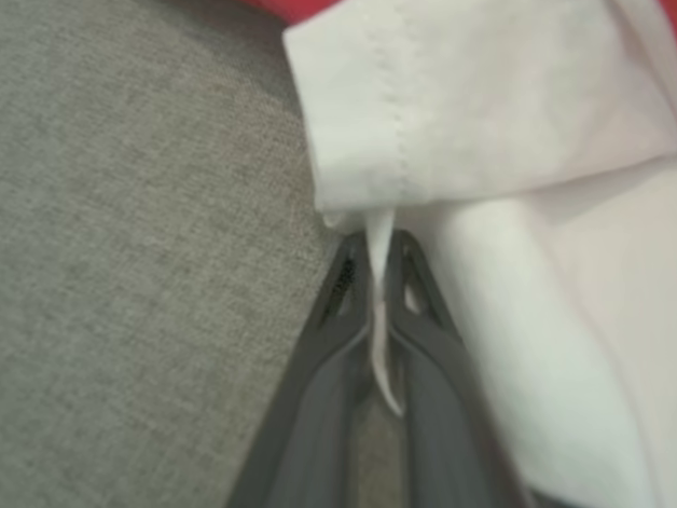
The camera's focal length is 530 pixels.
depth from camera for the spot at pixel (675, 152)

Around 9 cm.

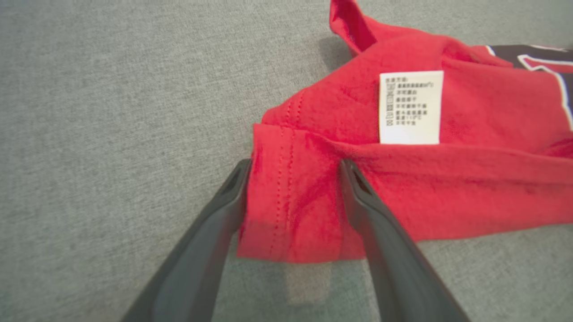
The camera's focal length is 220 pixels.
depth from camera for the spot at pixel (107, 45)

Around 12 cm.

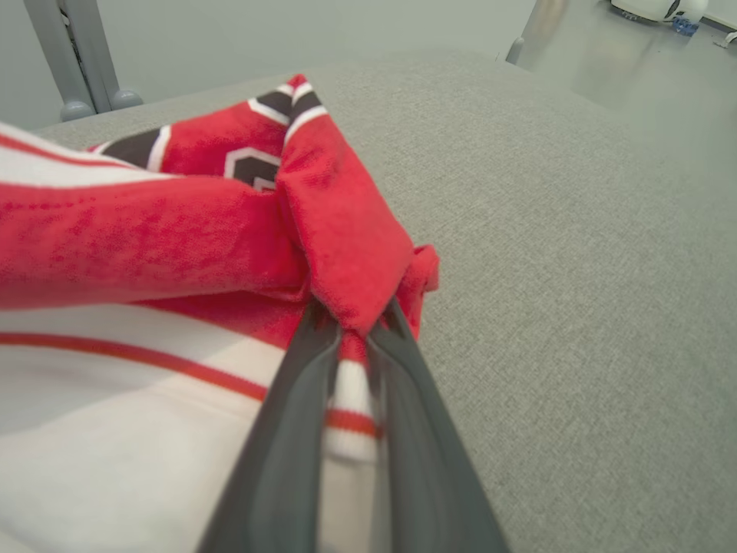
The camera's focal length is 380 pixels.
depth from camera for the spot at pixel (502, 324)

Around 19 cm.

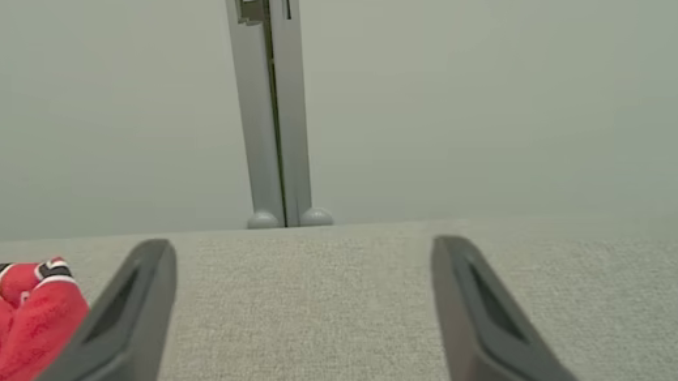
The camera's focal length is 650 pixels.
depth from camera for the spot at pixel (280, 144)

Around 75 cm.

